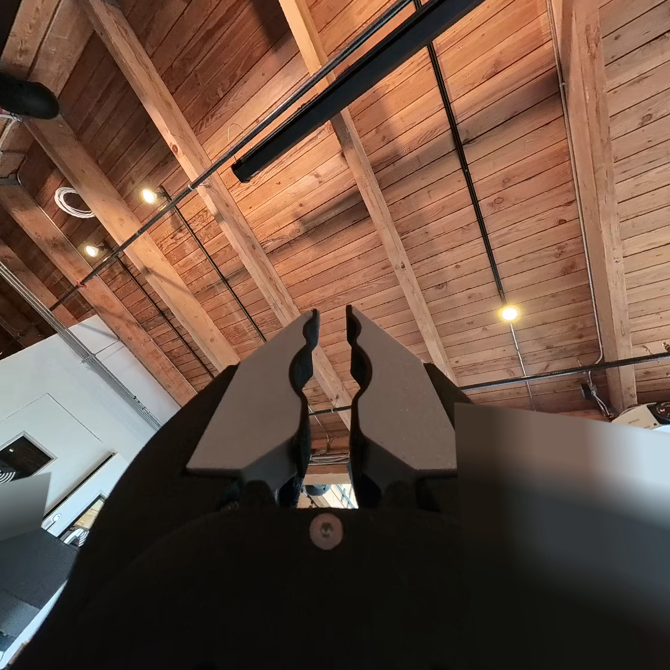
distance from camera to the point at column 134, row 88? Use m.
around 2.102 m
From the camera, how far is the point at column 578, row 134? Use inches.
around 63.2 in
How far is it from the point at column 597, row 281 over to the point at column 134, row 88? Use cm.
around 364.8 cm
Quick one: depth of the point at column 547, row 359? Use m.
around 2.508 m
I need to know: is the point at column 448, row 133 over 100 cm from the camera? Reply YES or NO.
YES
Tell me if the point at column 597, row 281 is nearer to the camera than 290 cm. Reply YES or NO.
YES
